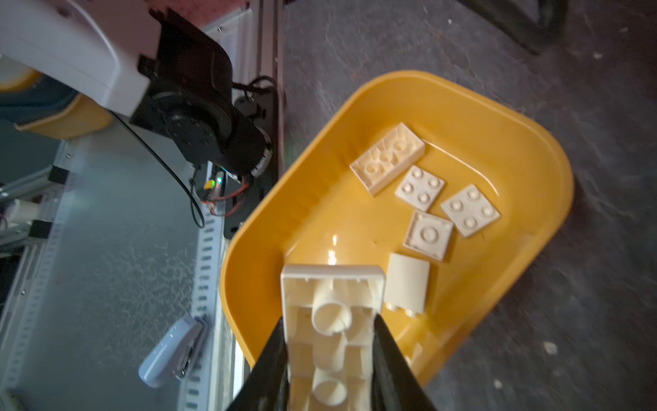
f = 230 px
the white lego at pixel x=398, y=150 grasp width (cm)	3.6
the white lego at pixel x=398, y=150 maximum length (cm)	6.4
the white lego at pixel x=398, y=150 camera range (cm)	22.1
the mustard-yellow container at pixel x=318, y=221 z distance from camera (cm)	24.7
